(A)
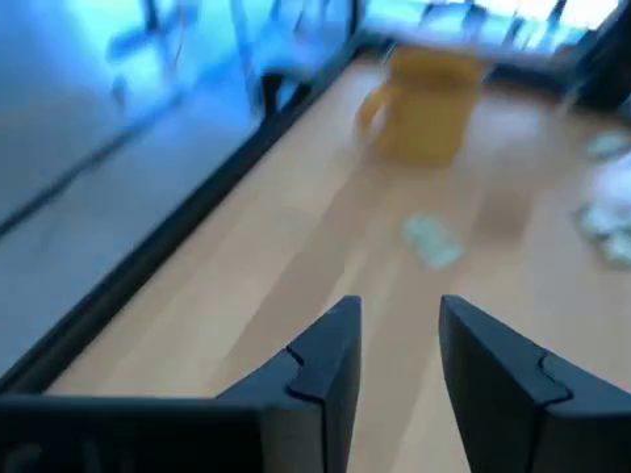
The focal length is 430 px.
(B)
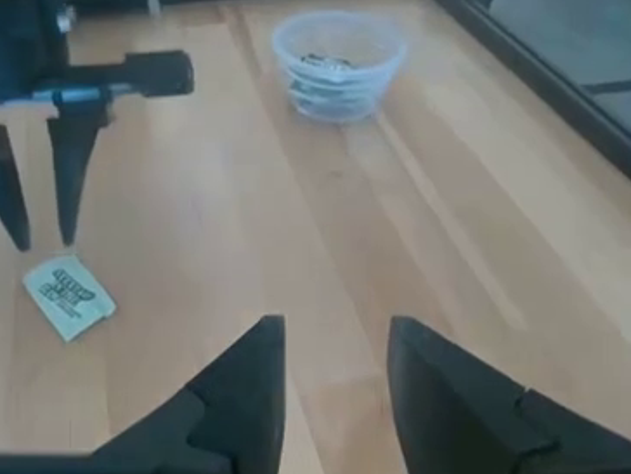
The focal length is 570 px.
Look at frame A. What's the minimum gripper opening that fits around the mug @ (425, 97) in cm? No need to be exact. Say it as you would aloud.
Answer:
Ten centimetres.
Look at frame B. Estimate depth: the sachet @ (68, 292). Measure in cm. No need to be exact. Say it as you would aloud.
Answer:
Thirty-two centimetres.
